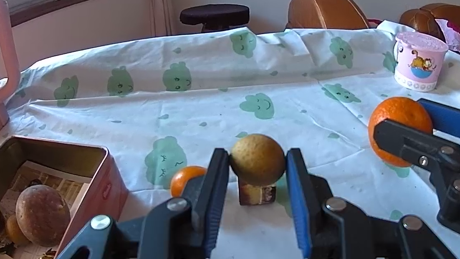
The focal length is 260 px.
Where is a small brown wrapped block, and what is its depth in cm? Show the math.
Position in the image: (258, 194)
Edge pixels: (238, 192), (276, 192)
Size in pixels = 276 - 238 = 38 px
Real size ~ 2.8 cm
Depth = focal length * real size / size in pixels = 260 * 2.8 / 38 = 19.2 cm
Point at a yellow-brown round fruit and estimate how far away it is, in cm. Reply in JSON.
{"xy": [258, 159], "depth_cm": 11.2}
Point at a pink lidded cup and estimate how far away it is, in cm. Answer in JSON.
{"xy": [419, 61], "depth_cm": 35.9}
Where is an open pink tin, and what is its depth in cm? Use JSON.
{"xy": [97, 182], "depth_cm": 15.0}
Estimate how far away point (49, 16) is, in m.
0.975
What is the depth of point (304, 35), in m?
0.451
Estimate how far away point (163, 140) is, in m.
0.260
